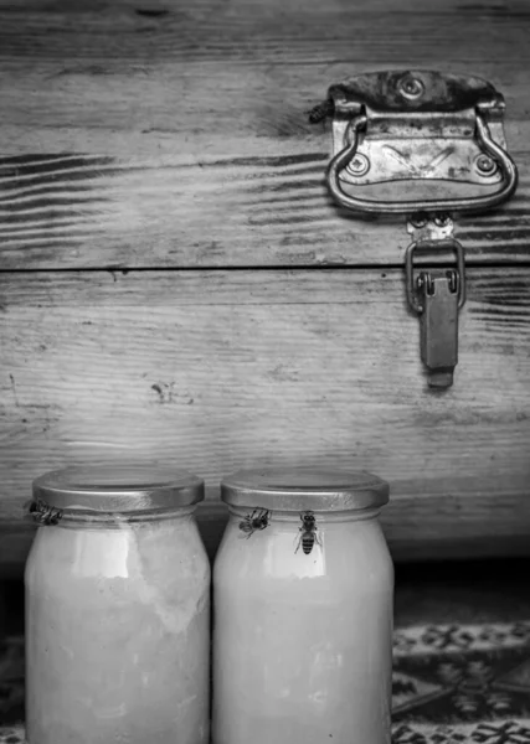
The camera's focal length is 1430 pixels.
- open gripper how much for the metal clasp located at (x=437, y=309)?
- Roughly 2.1 centimetres
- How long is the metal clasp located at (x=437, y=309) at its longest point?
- Roughly 6.2 centimetres
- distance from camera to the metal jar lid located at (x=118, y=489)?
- Roughly 53.4 centimetres
